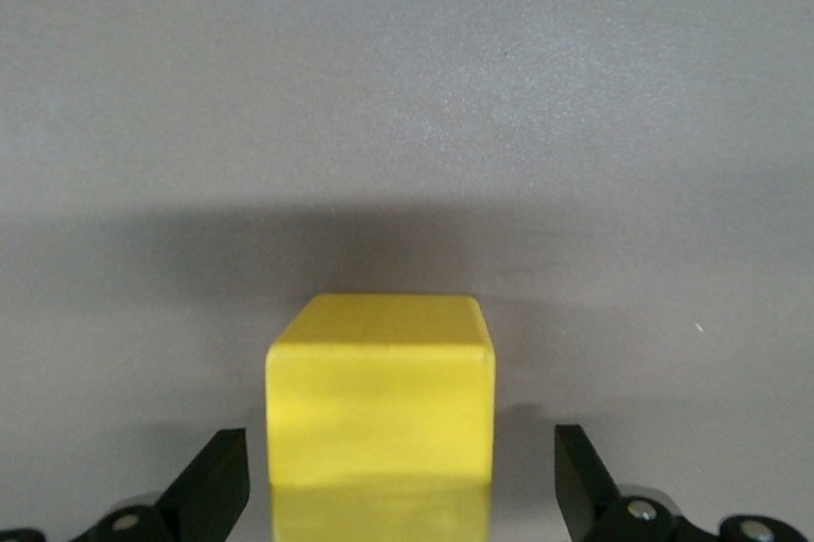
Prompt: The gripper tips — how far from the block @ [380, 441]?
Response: About 48 mm.

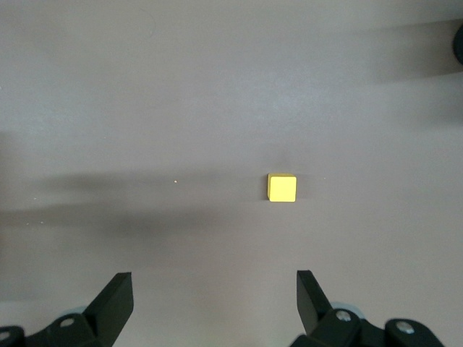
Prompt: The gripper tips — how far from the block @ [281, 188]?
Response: About 401 mm.

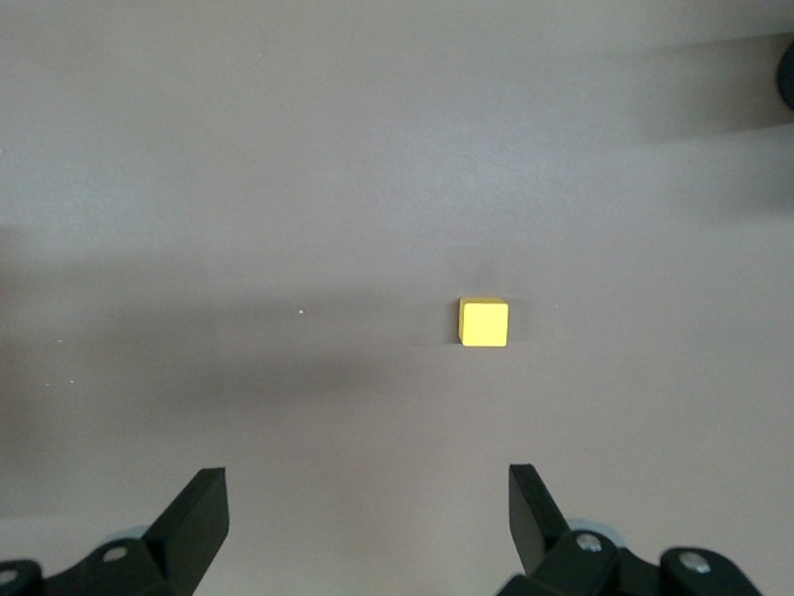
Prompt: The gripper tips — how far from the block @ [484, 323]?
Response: About 401 mm.

